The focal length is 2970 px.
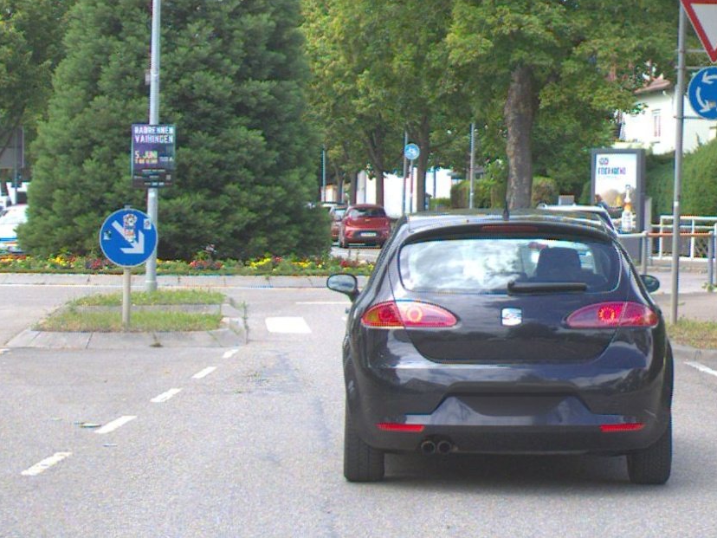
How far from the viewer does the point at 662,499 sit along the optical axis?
15.2m

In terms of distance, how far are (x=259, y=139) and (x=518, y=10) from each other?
21.0 meters

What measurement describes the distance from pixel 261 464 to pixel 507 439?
299 centimetres

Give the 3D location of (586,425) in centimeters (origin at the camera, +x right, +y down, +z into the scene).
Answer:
(112, 76, 1451)

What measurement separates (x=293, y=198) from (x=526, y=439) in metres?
39.0

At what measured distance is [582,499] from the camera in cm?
1514

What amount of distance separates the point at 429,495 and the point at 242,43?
38738 millimetres

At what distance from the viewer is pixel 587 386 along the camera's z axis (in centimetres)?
1474

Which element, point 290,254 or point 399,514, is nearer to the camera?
point 399,514

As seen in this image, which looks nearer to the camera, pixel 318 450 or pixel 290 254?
pixel 318 450

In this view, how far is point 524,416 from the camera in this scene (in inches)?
574

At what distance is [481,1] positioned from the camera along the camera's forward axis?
7471cm

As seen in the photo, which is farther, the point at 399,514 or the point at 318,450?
the point at 318,450

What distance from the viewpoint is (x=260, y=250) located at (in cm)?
5331

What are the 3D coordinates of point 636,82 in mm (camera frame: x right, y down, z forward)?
(6929, -4599, 73600)

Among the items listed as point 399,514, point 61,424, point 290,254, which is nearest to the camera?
point 399,514

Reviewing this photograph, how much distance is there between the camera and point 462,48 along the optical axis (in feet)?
246

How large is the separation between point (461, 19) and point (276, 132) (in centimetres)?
2316

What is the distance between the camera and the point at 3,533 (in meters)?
13.4

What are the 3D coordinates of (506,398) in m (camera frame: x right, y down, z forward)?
(0.72, 0.63, 14.56)

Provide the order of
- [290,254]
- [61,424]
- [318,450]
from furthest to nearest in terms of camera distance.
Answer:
[290,254] > [61,424] > [318,450]

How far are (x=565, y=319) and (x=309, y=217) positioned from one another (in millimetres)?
39299

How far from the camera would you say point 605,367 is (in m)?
14.7
